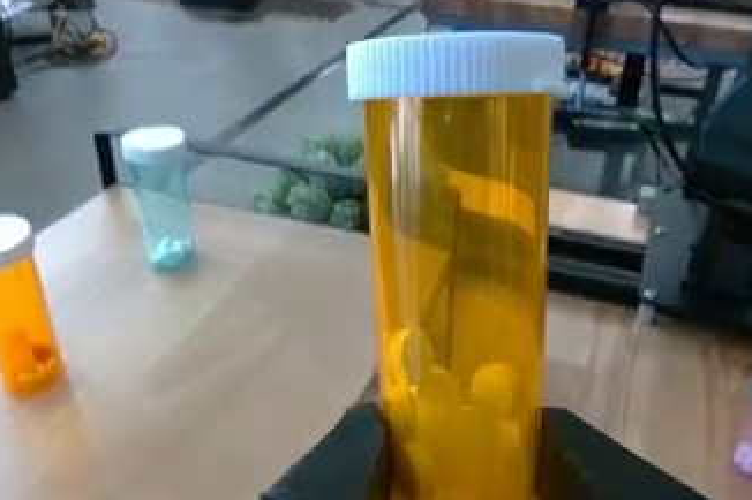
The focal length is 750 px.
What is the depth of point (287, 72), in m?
3.634
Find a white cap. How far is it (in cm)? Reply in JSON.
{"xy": [457, 65], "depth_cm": 8.3}
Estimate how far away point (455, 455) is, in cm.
9.5
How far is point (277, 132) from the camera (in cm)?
306.1
